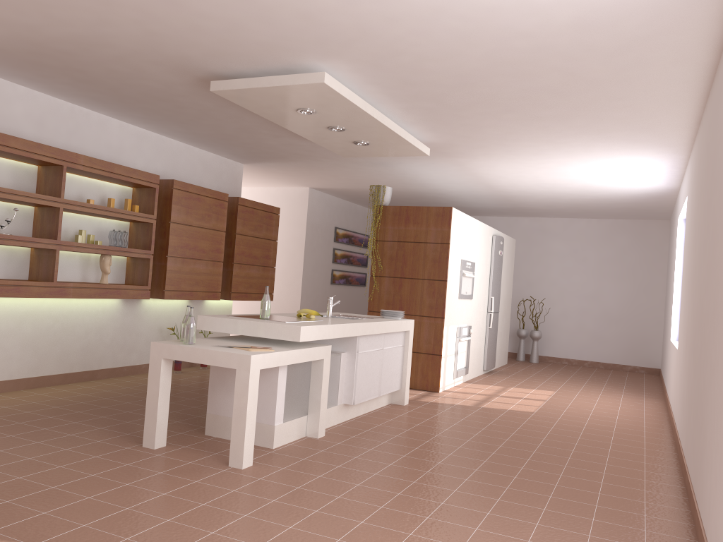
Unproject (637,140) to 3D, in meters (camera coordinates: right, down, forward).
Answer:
(2.37, -1.12, 5.37)

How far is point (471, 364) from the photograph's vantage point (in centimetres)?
790

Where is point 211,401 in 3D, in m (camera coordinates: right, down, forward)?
(-1.01, 0.88, 4.22)

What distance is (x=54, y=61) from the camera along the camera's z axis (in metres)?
4.39

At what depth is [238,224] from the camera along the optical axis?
725 cm

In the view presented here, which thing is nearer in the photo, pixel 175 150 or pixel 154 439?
pixel 154 439

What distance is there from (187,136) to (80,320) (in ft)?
7.07

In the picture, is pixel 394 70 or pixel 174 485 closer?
pixel 174 485

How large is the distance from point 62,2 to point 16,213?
2229 mm

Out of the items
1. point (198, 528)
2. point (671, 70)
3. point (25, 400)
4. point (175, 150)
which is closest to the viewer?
point (198, 528)

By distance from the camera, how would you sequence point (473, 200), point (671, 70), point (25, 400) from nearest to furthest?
point (671, 70) < point (25, 400) < point (473, 200)

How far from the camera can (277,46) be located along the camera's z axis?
3.80 meters

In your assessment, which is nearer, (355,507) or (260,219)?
(355,507)

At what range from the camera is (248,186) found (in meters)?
9.84

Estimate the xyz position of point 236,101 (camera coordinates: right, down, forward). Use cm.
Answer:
(-91, -124, 457)

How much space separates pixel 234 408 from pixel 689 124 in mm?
3939

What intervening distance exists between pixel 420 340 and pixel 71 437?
379 centimetres

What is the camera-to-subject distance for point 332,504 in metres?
3.08

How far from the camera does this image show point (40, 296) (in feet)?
16.2

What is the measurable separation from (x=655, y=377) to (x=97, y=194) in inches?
329

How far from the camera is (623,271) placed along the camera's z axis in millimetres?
10366

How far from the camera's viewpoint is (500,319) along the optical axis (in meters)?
9.39

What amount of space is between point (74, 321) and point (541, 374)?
20.4 ft
